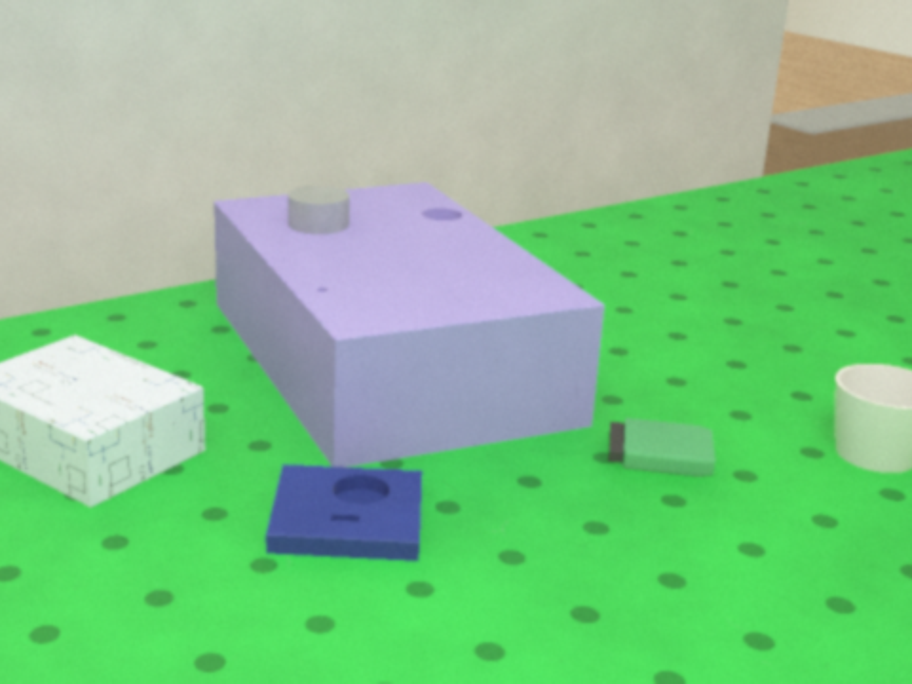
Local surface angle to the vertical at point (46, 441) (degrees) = 0°
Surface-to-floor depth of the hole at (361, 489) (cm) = 0.7 centimeters
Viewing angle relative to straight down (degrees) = 67°
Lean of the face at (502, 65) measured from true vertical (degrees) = 0°
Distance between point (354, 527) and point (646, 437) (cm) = 15.8 centimeters
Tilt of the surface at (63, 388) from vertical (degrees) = 90°
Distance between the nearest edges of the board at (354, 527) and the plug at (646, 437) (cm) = 9.0 centimeters
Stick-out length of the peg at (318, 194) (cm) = 1.7 centimeters
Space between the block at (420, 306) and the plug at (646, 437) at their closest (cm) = 1.1 centimeters
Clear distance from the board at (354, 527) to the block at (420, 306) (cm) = 1.4 centimeters
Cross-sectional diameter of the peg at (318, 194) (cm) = 3.3 centimeters
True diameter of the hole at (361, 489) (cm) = 2.5 centimeters
